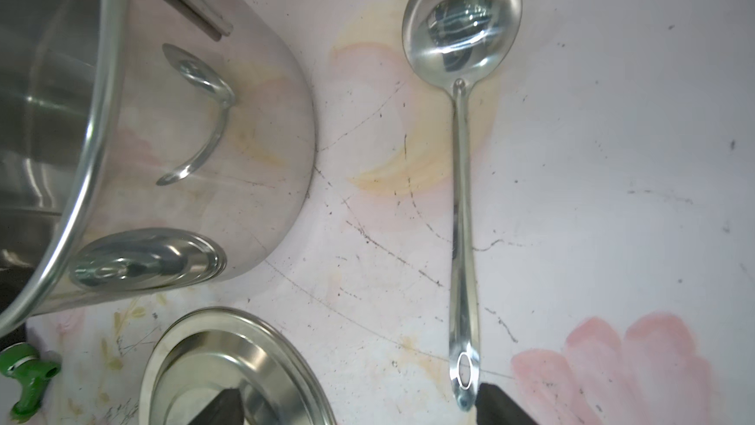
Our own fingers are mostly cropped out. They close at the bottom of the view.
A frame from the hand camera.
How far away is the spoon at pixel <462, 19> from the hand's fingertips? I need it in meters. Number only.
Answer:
0.207
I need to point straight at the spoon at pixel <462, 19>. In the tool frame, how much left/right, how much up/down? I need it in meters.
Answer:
right: 0.064 and up: 0.120
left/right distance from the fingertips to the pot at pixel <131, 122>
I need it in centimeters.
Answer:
left: 8.9
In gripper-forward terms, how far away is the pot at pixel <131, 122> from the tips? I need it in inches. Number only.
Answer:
2.2
